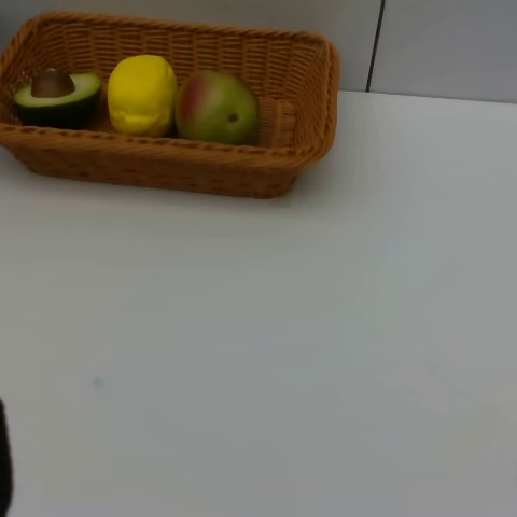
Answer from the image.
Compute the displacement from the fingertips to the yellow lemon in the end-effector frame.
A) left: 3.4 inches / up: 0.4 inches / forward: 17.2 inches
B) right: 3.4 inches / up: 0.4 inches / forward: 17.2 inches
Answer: A) left: 3.4 inches / up: 0.4 inches / forward: 17.2 inches
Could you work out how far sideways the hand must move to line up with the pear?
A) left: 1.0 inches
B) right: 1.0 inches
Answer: A) left: 1.0 inches
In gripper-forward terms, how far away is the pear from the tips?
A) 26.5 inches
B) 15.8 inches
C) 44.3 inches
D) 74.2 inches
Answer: B) 15.8 inches
